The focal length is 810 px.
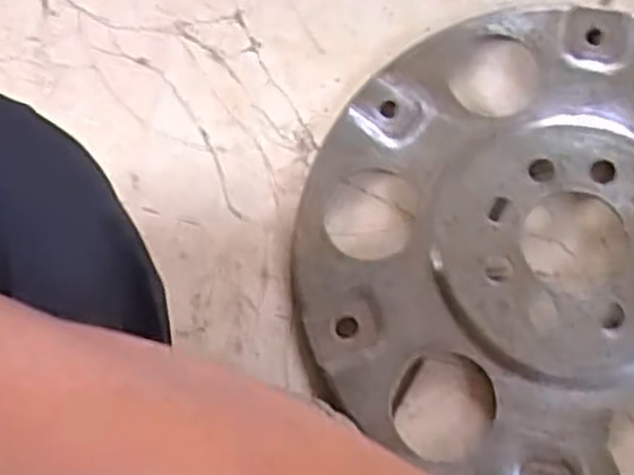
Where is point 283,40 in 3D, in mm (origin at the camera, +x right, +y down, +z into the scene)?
(-19, -111, 450)

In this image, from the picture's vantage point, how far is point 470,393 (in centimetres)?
37.3

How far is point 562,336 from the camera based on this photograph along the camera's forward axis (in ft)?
1.205

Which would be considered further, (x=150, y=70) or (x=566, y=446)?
(x=150, y=70)

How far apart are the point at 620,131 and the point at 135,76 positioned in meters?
0.264

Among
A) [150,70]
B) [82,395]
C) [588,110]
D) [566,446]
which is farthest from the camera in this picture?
[150,70]

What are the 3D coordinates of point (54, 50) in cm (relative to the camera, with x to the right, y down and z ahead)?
(-14.8, -10.7, 46.7)

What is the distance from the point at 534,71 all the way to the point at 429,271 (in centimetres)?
12.1

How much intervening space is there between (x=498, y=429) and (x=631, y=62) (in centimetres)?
19.9

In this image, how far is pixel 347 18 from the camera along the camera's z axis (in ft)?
1.451

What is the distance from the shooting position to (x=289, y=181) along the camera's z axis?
42.3cm

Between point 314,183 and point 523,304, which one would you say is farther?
point 314,183

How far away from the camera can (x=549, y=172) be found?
390 millimetres

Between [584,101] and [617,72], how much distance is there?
0.083 ft

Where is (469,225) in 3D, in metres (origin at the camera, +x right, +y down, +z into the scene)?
(0.074, -0.006, 0.385)

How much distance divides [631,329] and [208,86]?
254 millimetres

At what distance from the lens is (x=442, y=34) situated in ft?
1.405

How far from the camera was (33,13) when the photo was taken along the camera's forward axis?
47.3 cm

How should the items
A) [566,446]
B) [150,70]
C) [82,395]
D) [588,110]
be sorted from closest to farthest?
[82,395] < [566,446] < [588,110] < [150,70]

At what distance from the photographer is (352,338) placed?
1.275ft

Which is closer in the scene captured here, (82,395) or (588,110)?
(82,395)

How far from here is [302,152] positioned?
425 mm

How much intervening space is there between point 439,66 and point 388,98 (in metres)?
0.033
